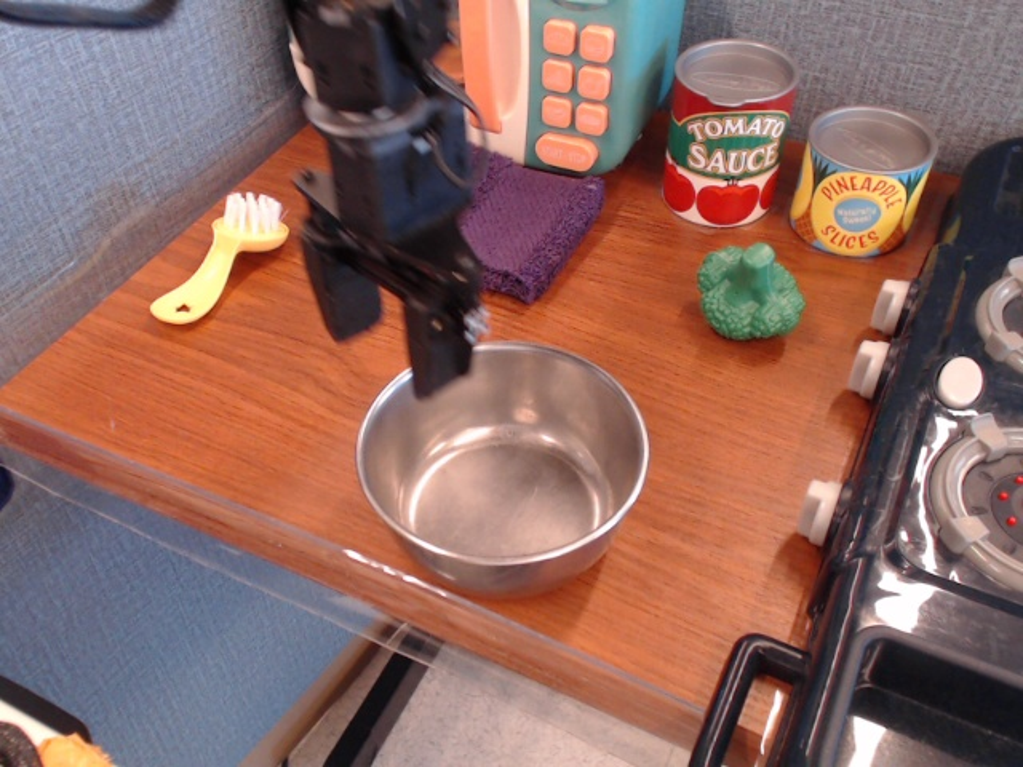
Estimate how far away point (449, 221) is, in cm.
35.2
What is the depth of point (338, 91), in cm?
31.8
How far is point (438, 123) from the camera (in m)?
0.339
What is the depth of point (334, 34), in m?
0.306
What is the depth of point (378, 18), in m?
0.299
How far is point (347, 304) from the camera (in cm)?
40.3
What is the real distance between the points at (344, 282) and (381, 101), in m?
0.098
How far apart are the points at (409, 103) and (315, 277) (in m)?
0.094
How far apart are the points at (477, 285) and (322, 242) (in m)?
0.070
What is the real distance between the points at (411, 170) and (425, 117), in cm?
1.9
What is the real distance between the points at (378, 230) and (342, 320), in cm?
7.1
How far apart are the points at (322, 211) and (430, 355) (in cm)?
7.9
